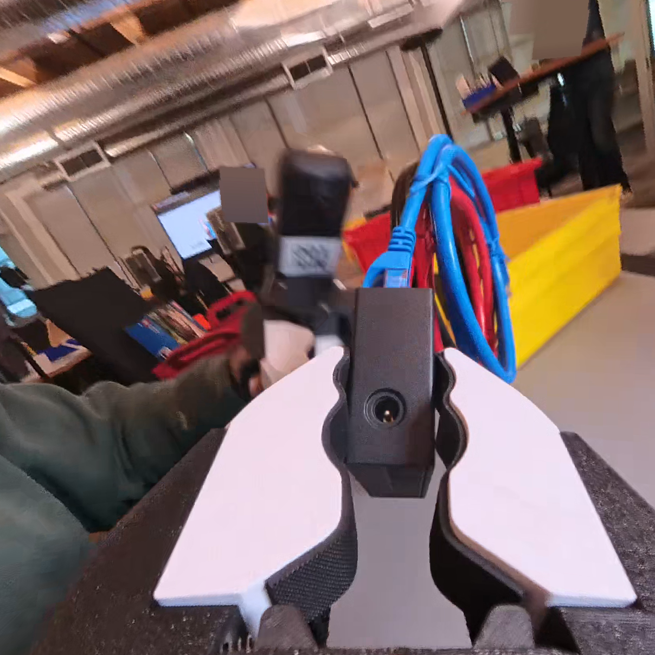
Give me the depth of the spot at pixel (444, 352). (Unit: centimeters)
Around 11.8 centimeters
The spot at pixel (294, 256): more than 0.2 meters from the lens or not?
Yes
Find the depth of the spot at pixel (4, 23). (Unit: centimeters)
Around 346.2 centimeters
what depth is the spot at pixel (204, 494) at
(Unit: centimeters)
Around 8.0 centimeters
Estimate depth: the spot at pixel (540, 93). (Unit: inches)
Around 187.5 inches
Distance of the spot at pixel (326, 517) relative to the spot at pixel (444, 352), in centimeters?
Around 6.2 centimeters
